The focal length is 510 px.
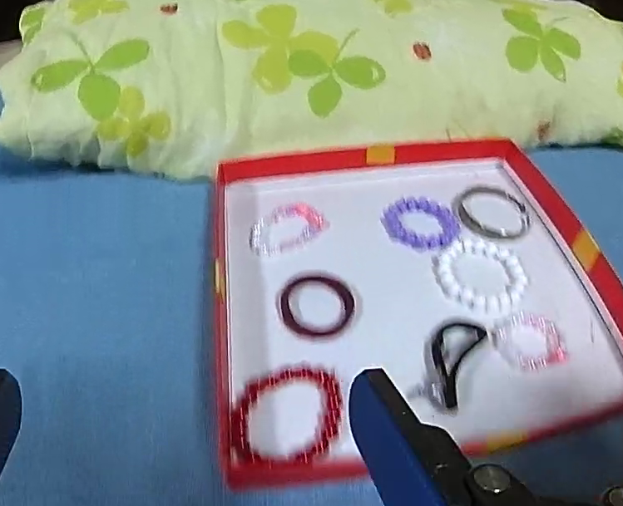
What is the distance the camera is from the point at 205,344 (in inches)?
11.97

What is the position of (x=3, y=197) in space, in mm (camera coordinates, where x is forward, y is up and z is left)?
(430, 55, 296)

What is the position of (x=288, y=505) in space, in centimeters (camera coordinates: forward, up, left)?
(22.9, -12.3, 0.6)

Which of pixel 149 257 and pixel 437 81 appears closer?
pixel 149 257

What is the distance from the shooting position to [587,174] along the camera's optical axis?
0.462m

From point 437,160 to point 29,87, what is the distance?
37.5 centimetres

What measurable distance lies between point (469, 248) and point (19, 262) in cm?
34.5

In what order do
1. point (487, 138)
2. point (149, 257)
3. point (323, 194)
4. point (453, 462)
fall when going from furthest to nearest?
point (487, 138), point (323, 194), point (149, 257), point (453, 462)

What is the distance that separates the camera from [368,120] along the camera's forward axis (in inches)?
17.64

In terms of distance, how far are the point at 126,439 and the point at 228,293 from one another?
0.385 ft

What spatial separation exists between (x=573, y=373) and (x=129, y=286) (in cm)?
30.4

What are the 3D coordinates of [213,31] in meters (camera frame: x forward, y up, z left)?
(0.443, 0.209, 0.085)

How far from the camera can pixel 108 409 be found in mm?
263

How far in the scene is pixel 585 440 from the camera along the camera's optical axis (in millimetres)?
251

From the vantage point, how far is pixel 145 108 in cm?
40.8

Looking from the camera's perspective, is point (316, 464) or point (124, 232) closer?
point (316, 464)

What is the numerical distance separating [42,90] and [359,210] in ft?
0.979

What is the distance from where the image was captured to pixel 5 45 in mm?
654

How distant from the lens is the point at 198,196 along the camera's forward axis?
0.428 m

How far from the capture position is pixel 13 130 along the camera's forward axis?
392 mm

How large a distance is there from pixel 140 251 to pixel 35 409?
0.150 m

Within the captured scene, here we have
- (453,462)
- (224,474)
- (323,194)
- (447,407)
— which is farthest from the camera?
(323,194)
